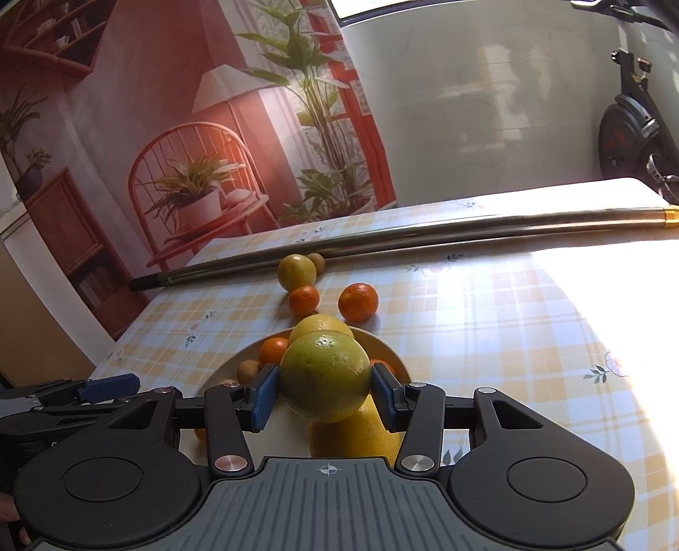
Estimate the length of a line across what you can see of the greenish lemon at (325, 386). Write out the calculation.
Actual size ≈ 4.1 cm
Opposite edges: (325, 329), (325, 423)
Apparent size = 423 − 329 = 94 px
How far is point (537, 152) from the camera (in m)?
1.06
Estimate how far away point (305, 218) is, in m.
1.11
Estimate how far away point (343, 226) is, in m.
0.50
